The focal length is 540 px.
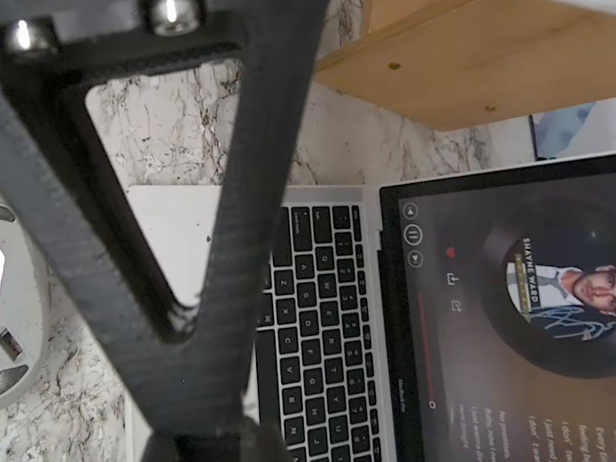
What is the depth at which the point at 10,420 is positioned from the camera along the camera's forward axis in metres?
0.301

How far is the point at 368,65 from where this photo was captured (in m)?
0.397

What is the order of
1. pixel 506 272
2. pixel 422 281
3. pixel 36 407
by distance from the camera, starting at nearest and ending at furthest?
pixel 36 407
pixel 506 272
pixel 422 281

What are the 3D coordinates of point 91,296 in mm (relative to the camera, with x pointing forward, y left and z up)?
(82, 35, -10)

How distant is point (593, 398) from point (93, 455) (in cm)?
29.9

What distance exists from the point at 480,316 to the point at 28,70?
376mm

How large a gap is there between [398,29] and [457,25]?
35 mm

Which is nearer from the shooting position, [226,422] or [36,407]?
[226,422]

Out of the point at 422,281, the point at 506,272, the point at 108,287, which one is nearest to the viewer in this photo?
the point at 108,287

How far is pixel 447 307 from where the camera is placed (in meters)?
0.422

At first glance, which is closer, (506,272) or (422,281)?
(506,272)

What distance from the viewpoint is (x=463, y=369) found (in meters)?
0.417

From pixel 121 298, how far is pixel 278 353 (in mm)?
321

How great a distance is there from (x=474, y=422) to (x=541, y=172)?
16.3 cm

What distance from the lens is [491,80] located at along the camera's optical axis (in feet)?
1.292

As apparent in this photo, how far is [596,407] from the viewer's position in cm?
37.1

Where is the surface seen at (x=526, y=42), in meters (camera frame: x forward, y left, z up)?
(0.337, -0.124, 0.105)

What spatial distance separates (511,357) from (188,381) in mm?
343

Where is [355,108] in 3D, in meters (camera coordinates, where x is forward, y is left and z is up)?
(0.459, -0.036, 0.096)

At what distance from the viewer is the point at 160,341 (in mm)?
88

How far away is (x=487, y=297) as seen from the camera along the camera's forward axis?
1.329 ft

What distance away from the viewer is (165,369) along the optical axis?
9.0 centimetres

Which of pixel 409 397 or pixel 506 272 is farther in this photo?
pixel 409 397
